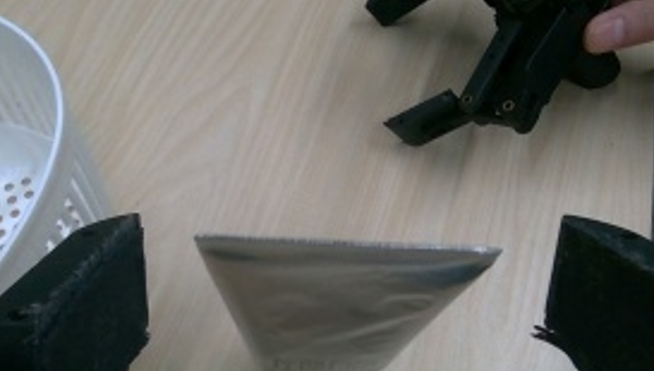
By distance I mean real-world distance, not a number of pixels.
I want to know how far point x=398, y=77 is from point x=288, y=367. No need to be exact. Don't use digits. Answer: twenty-three centimetres
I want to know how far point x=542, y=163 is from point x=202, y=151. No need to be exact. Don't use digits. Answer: nineteen centimetres
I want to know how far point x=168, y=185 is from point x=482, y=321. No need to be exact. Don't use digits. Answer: seventeen centimetres
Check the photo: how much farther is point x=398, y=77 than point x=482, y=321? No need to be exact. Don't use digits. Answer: eight centimetres
